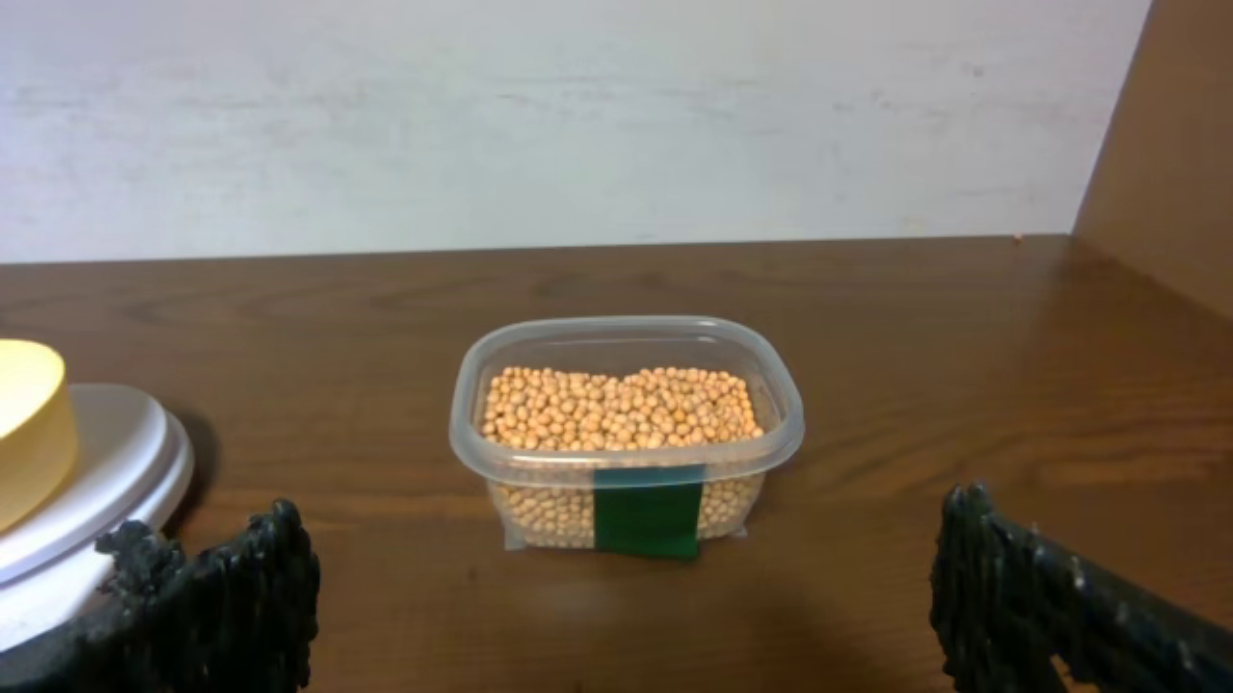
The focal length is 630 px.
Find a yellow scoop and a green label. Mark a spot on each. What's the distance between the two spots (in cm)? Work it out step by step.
Yellow scoop: pixel (35, 407), depth ≈ 26.0 cm
Green label: pixel (644, 511), depth ≈ 27.4 cm
Offset in the image plane ≈ 26.1 cm
Depth offset = 27.4 − 26.0 = 1.4 cm
Straight-line distance = √(offset in the image plane² + depth offset²) = √(26.1² + 1.4²) = 26.1 cm
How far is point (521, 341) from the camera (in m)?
0.335
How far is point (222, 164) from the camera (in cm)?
54.9
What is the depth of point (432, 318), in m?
0.497
